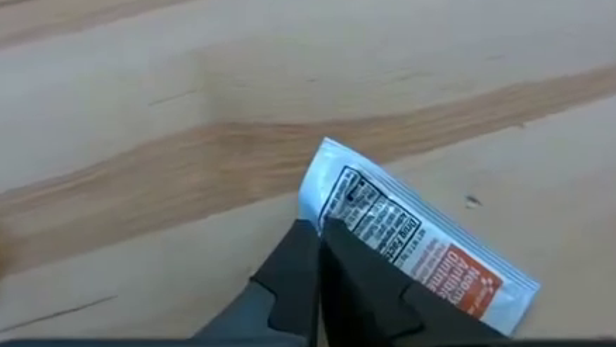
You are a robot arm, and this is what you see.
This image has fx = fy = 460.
Operator: depth from camera for the worktop near (108, 80)
(in cm) Just the number.
Robot: 10.9
Operator: Estimate depth: the packet near (424, 256). (in cm) Just the number.
Robot: 10.9
Operator: I'd like the distance from the camera to pixel (440, 323). (in cm) Just the number.
Robot: 6.3
